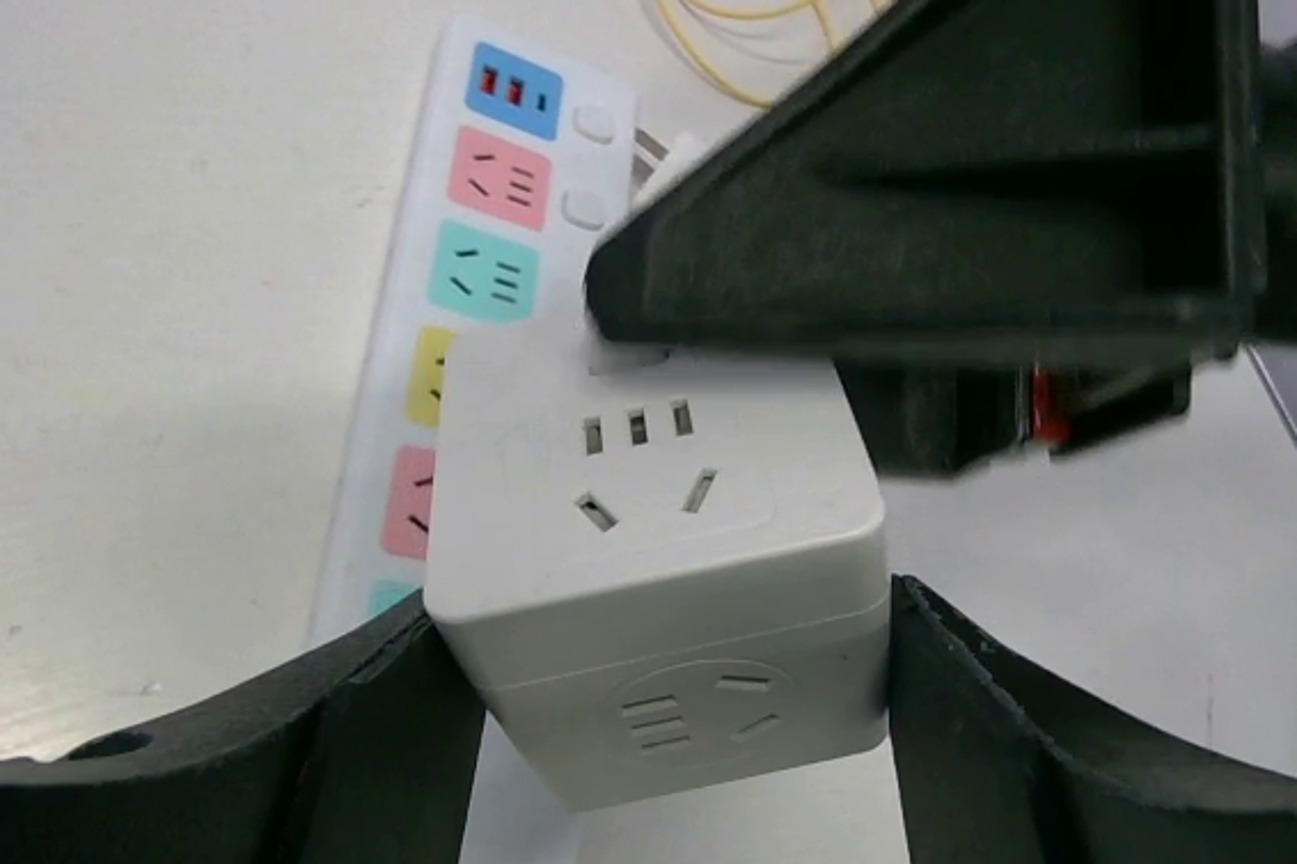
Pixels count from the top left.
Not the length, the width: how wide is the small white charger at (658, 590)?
0.057 m
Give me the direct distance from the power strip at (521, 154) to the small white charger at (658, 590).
0.259 m
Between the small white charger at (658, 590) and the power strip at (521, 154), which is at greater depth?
the power strip
